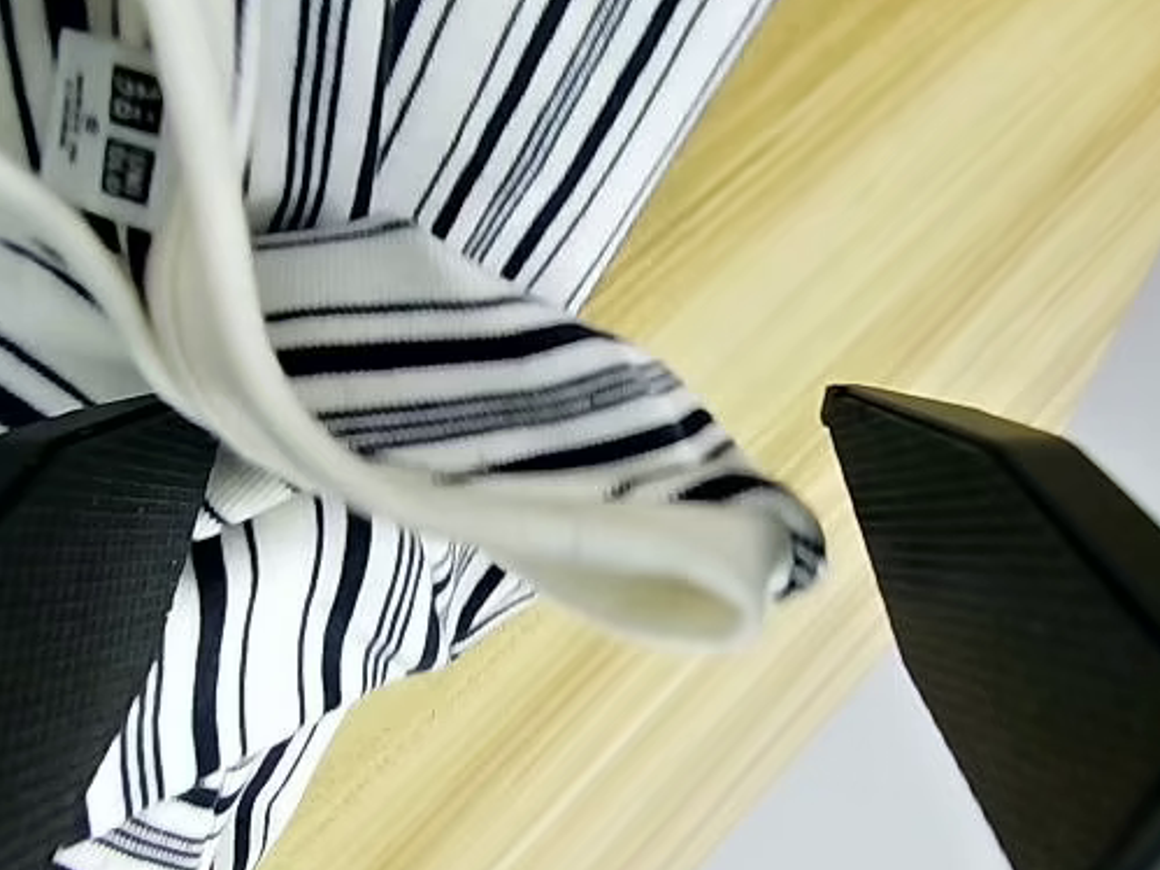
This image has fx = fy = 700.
<question>Measure longest side of the small white label. [millimetres]</question>
<answer>Roughly 18 millimeters.</answer>
<question>Camera-to-small white label range? [millimetres]</question>
<answer>Roughly 79 millimeters.</answer>
